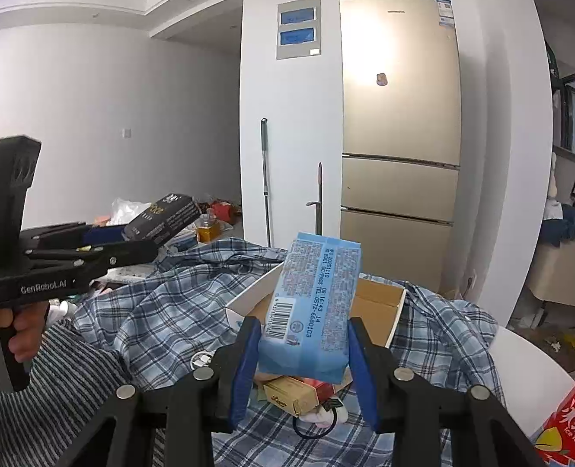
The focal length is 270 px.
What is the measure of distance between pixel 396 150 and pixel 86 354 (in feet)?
3.909

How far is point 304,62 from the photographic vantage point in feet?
5.137

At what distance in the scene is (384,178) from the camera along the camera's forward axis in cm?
110.0

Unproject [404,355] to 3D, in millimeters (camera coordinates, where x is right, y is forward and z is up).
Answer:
(170, 330, -175)

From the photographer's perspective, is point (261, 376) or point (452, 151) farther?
point (452, 151)

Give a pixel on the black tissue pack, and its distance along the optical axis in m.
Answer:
[162, 220], 0.201 m

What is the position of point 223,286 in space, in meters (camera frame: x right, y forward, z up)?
(-0.130, 0.520, -0.106)

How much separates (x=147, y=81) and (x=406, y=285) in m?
3.095

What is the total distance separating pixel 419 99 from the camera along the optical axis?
915 millimetres

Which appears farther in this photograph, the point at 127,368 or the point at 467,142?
the point at 467,142

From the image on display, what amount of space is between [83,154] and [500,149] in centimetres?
310.4

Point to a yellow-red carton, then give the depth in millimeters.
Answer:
(292,392), 229 millimeters

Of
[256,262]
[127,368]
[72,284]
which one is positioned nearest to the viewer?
[72,284]

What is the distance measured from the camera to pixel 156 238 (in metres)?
0.196

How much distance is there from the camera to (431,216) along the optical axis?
1.049 m

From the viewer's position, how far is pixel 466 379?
0.250m

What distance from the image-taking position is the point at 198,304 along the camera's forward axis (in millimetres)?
470

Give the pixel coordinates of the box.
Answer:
[395,312]

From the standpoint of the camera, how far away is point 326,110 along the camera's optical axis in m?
1.617

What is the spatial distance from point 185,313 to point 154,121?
2.815 m
